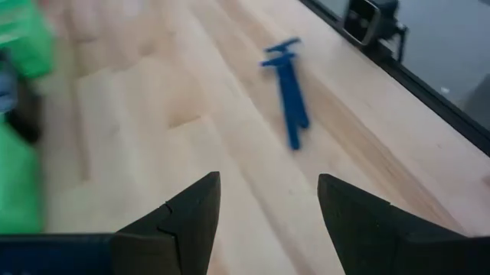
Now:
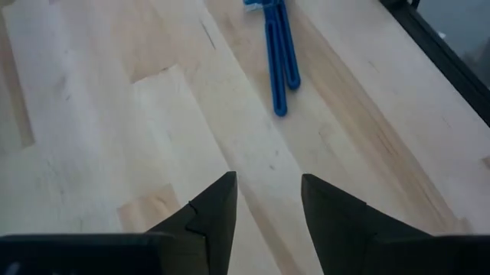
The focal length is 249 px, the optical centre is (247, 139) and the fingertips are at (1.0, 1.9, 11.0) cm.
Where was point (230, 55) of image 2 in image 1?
[250, 104]
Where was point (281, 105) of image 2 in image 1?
[295, 142]
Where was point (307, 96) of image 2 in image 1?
[317, 134]
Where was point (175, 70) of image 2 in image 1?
[206, 117]
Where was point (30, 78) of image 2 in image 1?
[92, 127]
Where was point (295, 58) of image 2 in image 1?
[304, 105]
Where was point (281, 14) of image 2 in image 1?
[291, 72]
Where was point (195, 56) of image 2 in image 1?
[221, 106]
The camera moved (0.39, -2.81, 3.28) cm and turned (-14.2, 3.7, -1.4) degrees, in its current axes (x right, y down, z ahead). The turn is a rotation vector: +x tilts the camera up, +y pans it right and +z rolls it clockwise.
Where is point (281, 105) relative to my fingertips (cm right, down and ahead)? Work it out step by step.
In image 1: (295, 142)
Lens distortion: small
Corrected for the turn = (295, 142) rotated by (14.2, -3.7, 1.4) degrees = (280, 80)
Disparity in y = 80 - 105 = -25 px
Pixels from centre = 80 - 139 = -59 px
Depth = (focal length * move down - pixels from centre * move ahead) / disparity = (249 * (-2.81) - (-59) * 3.28) / (-25) = (-699.69 - (-193.52)) / (-25) = -506.17 / (-25) = 20.2 cm
Right of the camera = (x - centre x) * depth / focal length = (281 - 247) * 20.2 / 249 = 2.8 cm
Down from the camera = (y - centre y) * depth / focal length = (105 - 139) * 20.2 / 249 = -2.8 cm
From the fingertips = (right, down, depth) - fingertips = (2.8, -2.8, 20.2) - (1.0, 1.9, 11.0) = (1.8, -4.7, 9.2) cm
If I closed now, would that point be between the fingertips? no
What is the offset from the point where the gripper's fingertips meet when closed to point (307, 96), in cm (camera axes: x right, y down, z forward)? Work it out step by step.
In image 1: (317, 134)
Lens distortion: small
Corrected for the turn = (317, 134) rotated by (14.2, -3.7, 1.4) degrees = (303, 73)
Disparity in y = 73 - 96 = -23 px
Pixels from centre = 73 - 139 = -66 px
Depth = (focal length * move down - pixels from centre * move ahead) / disparity = (249 * (-2.81) - (-66) * 3.28) / (-23) = (-699.69 - (-216.48)) / (-23) = -483.21 / (-23) = 21.0 cm
Right of the camera = (x - centre x) * depth / focal length = (307 - 247) * 21.0 / 249 = 5.1 cm
Down from the camera = (y - centre y) * depth / focal length = (96 - 139) * 21.0 / 249 = -3.6 cm
From the fingertips = (right, down, depth) - fingertips = (5.1, -3.6, 21.0) - (1.0, 1.9, 11.0) = (4.1, -5.5, 10.0) cm
If I closed now, would that point be between the fingertips? no
